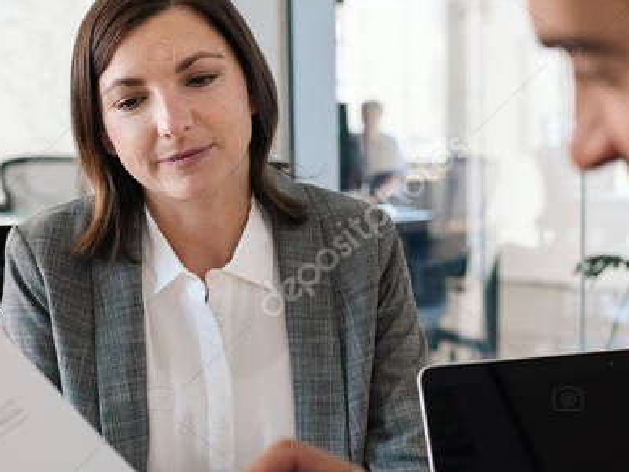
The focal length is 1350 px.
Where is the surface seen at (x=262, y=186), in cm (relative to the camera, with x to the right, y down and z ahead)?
(-8, -7, 206)

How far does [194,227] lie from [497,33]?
1488mm

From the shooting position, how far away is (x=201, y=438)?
6.12 ft

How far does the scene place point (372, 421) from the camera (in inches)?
75.7

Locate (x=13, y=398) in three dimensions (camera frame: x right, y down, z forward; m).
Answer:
(-0.18, 0.10, 0.80)

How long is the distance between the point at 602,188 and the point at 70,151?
136cm

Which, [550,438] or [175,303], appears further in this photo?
[175,303]

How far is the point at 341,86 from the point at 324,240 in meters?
1.54

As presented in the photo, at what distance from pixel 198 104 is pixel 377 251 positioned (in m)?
0.34

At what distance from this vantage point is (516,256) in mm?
3319

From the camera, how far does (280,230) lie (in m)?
2.02

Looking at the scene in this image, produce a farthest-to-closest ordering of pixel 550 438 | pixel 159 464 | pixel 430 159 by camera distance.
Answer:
pixel 430 159
pixel 159 464
pixel 550 438

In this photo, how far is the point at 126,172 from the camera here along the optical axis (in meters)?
1.99

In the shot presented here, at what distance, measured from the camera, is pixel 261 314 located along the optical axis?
1949 millimetres

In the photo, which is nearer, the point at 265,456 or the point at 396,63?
the point at 265,456

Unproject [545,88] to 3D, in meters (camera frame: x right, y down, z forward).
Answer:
(0.54, -0.34, 3.21)

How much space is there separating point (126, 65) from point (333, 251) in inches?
15.8

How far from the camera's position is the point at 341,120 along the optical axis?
3511 millimetres

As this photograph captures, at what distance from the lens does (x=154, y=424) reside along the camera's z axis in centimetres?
186

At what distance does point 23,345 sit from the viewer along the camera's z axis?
5.96 ft

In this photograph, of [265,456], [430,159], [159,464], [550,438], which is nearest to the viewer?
[265,456]

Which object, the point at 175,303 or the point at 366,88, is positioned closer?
the point at 175,303

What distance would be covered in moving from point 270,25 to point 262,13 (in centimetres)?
4
